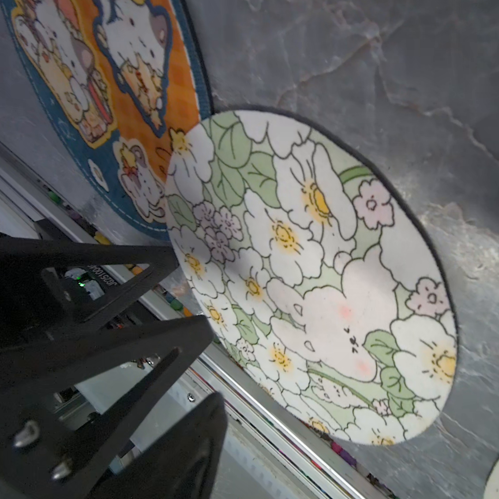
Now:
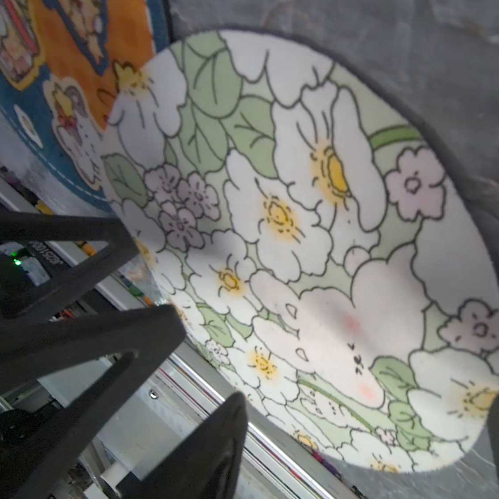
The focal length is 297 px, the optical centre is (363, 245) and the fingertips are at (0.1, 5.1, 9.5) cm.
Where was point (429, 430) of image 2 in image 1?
[411, 390]
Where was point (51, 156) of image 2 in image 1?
[114, 197]
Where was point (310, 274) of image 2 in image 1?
[310, 277]
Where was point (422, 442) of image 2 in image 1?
[408, 404]
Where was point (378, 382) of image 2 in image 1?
[370, 355]
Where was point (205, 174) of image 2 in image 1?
[230, 207]
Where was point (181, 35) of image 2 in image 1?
[219, 110]
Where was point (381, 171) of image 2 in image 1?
[349, 197]
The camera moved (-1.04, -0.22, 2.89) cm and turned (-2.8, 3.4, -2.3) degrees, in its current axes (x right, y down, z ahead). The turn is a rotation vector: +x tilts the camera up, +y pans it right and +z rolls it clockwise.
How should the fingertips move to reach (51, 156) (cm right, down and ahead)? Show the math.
Match in image 1: (114, 197)
Lens distortion: small
With the camera's turn undone = (114, 197) rotated by (2.8, -3.4, 2.3) degrees = (82, 168)
Shift in x = 82 - 51 = 31 px
Pixels from centre = 82 - 363 = -281 px
Depth = (focal length * move right - pixels from centre * move ahead) / shift = (297 * (-1.04) - (-281) * 2.89) / 31 = (-308.88 - (-812.09)) / 31 = 503.21 / 31 = 16.2 cm
Right of the camera ~ -17.1 cm
Down from the camera ~ -4.6 cm
Offset = (right, down, depth) - fingertips = (-17.1, -4.6, 16.2) - (0.1, 5.1, 9.5) = (-17.2, -9.7, 6.7) cm
Is that point where the fingertips would close? no
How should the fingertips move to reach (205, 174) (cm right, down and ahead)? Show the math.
Match in image 1: (230, 207)
Lens distortion: small
With the camera's turn undone = (230, 207) rotated by (2.8, -3.4, 2.3) degrees = (209, 185)
Shift in y = 185 - 174 = 11 px
Pixels from centre = 185 - 245 = -60 px
Depth = (focal length * move down - pixels from centre * move ahead) / shift = (297 * (-0.22) - (-60) * 2.89) / 11 = (-65.34 - (-173.4)) / 11 = 108.06 / 11 = 9.8 cm
Right of the camera = (x - centre x) * depth / focal length = (205 - 363) * 9.8 / 297 = -5.2 cm
Down from the camera = (y - centre y) * depth / focal length = (174 - 245) * 9.8 / 297 = -2.3 cm
Offset = (right, down, depth) - fingertips = (-5.2, -2.3, 9.8) - (0.1, 5.1, 9.5) = (-5.3, -7.4, 0.3) cm
Is that point where the fingertips would close? no
